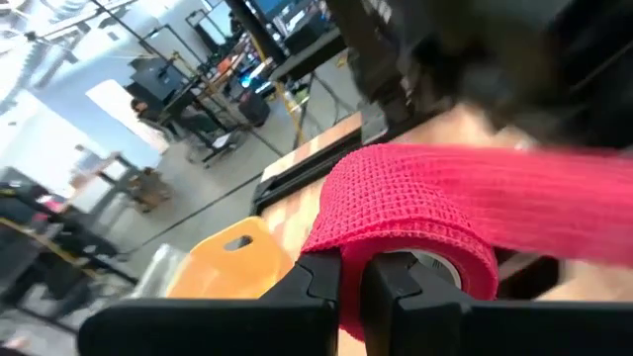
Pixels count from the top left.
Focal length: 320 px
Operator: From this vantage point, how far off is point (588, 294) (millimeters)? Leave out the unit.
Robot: 265
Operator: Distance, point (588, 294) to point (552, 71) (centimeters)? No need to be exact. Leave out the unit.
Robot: 23
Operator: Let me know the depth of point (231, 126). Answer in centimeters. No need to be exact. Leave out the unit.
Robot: 451
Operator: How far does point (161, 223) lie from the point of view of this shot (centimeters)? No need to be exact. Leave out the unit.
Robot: 418
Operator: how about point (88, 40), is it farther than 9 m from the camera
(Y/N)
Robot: N
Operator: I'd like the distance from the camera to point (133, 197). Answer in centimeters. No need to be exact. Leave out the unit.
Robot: 458
